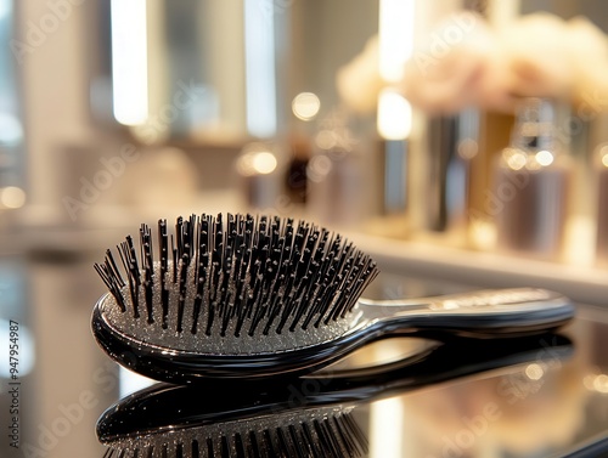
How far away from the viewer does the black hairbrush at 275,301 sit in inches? 18.4 in.
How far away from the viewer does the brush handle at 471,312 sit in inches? 21.5 in.
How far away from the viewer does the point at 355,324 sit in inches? 19.8 in.
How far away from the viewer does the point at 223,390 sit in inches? 19.0 in.
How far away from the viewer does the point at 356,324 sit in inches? 19.8 in.
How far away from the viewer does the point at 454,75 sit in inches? 31.1 in.
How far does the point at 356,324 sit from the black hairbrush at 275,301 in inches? 2.1 in.
